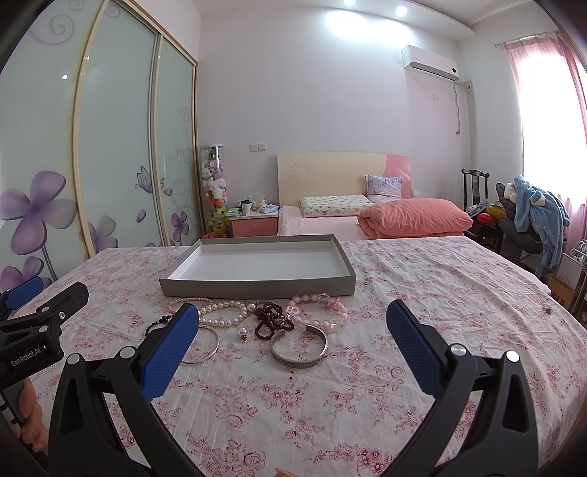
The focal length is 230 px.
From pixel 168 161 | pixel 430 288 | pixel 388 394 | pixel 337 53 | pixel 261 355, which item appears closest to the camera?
pixel 388 394

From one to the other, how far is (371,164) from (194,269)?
226.1cm

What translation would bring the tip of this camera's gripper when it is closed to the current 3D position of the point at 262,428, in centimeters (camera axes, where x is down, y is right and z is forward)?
(12.8, -2.8, 1.5)

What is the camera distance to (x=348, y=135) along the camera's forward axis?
222.3 centimetres

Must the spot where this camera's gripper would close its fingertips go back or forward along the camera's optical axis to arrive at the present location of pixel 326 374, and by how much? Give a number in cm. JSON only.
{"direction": "forward", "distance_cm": 7.4}

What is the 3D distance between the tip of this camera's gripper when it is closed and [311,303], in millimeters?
212

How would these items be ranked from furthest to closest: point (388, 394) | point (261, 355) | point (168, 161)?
point (168, 161) → point (261, 355) → point (388, 394)

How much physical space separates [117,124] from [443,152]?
330.0cm

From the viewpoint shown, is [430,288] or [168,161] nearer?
[430,288]

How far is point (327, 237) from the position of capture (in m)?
0.527

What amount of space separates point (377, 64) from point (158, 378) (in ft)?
9.833

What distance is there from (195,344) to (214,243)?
0.318m

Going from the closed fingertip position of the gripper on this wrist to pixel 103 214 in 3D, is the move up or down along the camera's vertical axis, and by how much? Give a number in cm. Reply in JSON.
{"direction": "up", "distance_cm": 16.7}

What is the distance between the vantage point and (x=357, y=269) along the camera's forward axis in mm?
424

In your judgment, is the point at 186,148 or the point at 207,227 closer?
the point at 186,148

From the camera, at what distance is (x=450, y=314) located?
262mm

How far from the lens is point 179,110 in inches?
68.18

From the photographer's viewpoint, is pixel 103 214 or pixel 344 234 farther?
pixel 344 234

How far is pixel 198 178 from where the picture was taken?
7.455 feet

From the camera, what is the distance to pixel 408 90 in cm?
203.5

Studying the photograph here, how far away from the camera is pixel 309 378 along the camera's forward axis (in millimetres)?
200

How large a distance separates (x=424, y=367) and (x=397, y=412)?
14.5cm

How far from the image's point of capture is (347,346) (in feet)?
0.784

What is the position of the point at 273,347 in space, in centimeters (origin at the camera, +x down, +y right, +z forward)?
(12.8, -2.3, 24.3)

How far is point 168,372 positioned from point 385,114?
276.5 centimetres

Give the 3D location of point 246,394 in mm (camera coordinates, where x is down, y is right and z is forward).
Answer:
(153, -46, 180)

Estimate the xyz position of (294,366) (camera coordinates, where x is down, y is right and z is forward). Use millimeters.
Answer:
(137, 1, 215)
